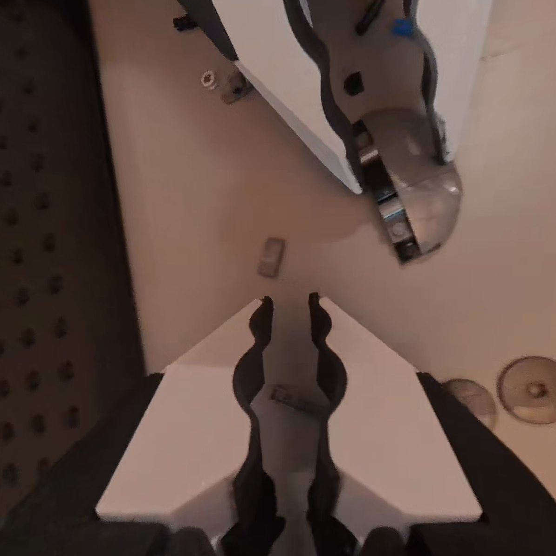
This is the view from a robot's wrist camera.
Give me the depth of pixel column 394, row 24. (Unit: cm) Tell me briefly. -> 17.2 cm or so.
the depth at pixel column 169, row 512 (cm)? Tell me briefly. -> 5.8 cm from the camera.
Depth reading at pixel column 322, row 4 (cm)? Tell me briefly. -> It's roughly 19.2 cm from the lens.
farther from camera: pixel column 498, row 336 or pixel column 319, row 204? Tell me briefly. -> It would be pixel column 319, row 204.
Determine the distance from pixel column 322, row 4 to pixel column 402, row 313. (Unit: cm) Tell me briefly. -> They're about 14.5 cm apart.
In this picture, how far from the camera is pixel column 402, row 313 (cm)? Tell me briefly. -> Its depth is about 15.1 cm.
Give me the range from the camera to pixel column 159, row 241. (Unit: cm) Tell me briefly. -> 20.0 cm or so.
